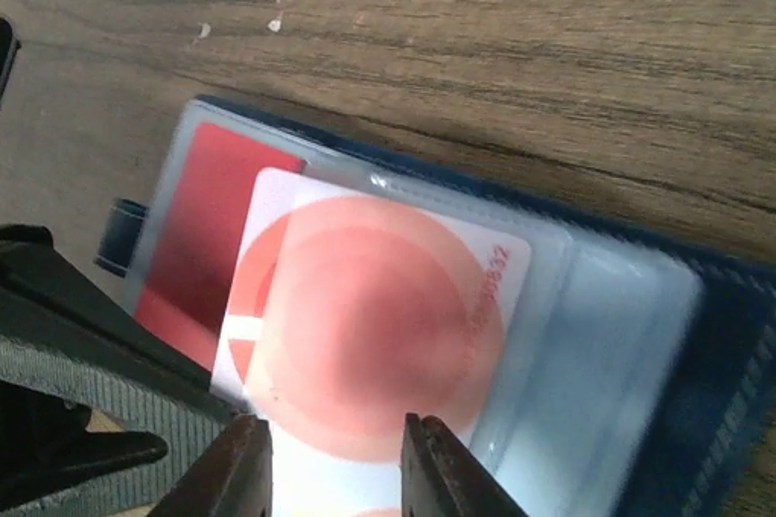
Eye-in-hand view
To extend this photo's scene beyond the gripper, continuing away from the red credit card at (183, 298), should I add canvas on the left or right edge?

right

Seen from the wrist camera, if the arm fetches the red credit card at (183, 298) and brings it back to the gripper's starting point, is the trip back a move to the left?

no

